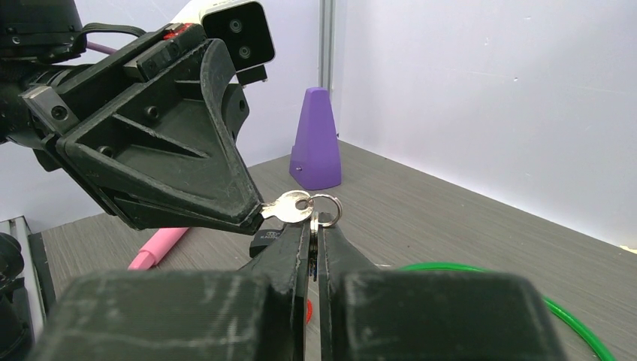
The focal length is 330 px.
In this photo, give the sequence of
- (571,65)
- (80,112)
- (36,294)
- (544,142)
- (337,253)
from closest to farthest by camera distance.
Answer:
(337,253) < (80,112) < (36,294) < (571,65) < (544,142)

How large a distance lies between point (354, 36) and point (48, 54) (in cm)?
75.7

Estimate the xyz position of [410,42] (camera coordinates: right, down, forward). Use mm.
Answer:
(203, -312, 727)

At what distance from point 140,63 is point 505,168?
679 millimetres

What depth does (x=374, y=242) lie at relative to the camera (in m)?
0.534

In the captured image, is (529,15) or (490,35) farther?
(490,35)

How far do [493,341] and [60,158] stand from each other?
0.559 feet

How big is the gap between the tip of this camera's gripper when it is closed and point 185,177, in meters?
0.058

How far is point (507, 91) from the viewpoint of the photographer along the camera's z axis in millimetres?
610

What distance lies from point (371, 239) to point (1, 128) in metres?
0.460

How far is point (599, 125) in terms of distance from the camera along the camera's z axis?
1.722ft

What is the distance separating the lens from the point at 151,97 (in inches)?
6.09

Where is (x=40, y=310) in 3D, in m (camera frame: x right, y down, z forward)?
(-0.343, 0.159, 0.395)

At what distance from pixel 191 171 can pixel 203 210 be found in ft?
0.069

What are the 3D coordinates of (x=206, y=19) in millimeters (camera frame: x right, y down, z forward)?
(-72, -103, 205)

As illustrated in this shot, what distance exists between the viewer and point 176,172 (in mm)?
131

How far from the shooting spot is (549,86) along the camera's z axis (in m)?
0.560

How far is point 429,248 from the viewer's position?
1.708ft

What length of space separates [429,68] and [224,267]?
1.915ft

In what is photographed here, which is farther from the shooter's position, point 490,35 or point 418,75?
point 418,75

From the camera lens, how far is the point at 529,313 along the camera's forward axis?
0.104ft

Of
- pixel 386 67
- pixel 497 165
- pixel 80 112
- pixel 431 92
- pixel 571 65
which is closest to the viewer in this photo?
pixel 80 112

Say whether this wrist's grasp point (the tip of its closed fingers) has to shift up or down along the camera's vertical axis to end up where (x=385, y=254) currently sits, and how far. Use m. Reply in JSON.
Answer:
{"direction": "down", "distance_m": 0.097}

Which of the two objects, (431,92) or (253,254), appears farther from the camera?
(431,92)

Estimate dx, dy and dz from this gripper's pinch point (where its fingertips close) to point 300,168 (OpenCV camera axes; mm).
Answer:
(-40, -44, 545)

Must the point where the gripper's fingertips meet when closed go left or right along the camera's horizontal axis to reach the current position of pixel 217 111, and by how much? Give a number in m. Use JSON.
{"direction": "left", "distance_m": 0.044}

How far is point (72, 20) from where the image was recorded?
192 millimetres
